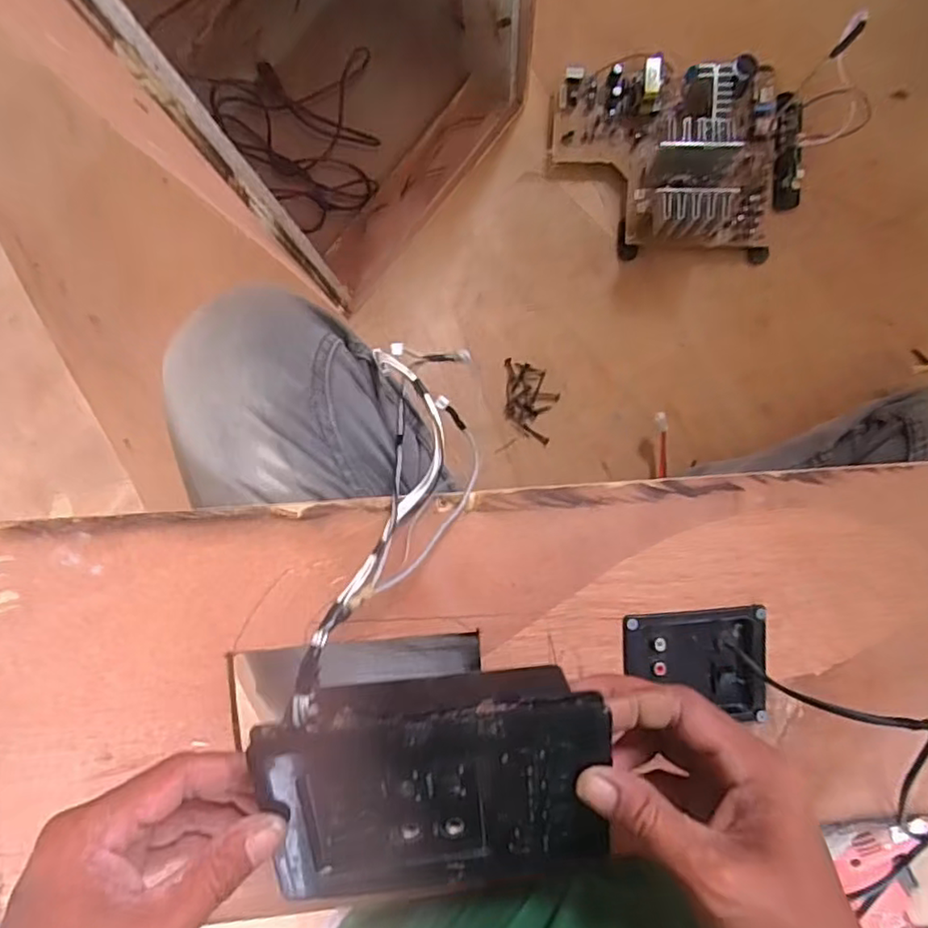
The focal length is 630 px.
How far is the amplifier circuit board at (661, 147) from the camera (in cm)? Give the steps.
Edge pixels: (547, 155), (803, 157)
Real span ~ 22.0 cm
Apparent span = sqrt((803 - 547)**2 + (157 - 155)**2) = 256 px
Distance from the camera = focal length * real span / apparent span = 630 * 22.0 / 256 = 54.1 cm
